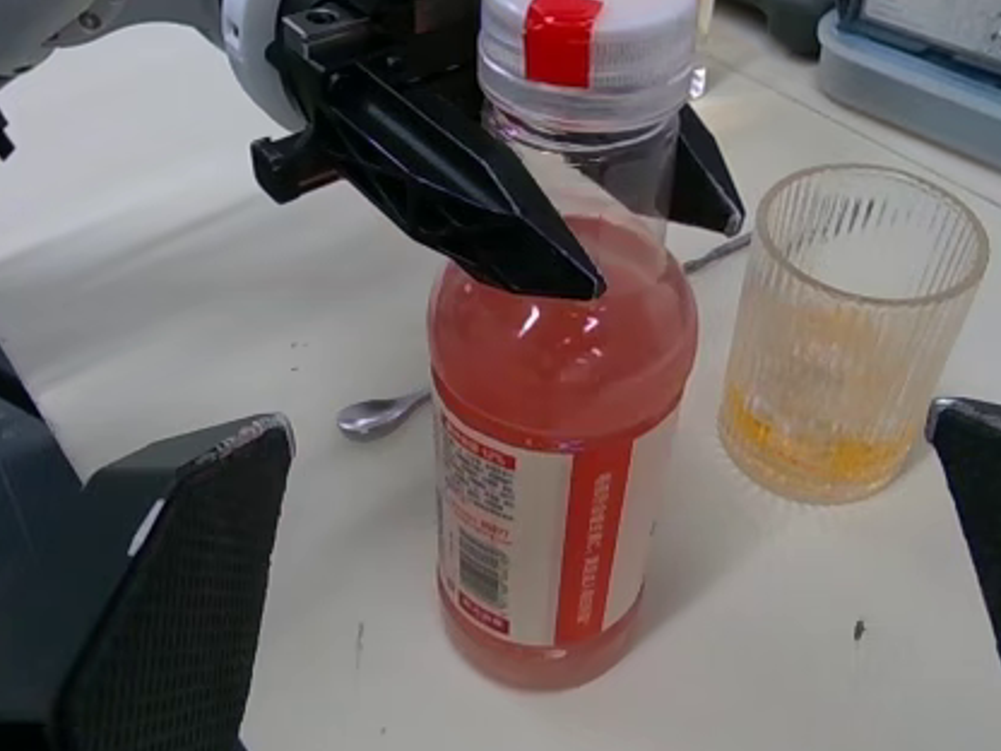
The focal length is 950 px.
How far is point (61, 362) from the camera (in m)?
0.368
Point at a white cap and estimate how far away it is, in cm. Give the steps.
Pixel: (573, 66)
Edge pixels: (480, 37), (694, 37)
Size in the image = 694 - 480 = 214 px
True size ≈ 3.5 cm
Distance from the camera = focal length × true size / size in the image = 950 × 3.5 / 214 = 15.5 cm
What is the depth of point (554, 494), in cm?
20.9
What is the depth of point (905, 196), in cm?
29.9
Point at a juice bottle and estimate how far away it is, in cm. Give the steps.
Pixel: (557, 391)
Edge pixels: (429, 316), (694, 316)
Size in the image = 694 - 429 = 265 px
True size ≈ 5.6 cm
Distance from the camera = focal length × true size / size in the image = 950 × 5.6 / 265 = 20.1 cm
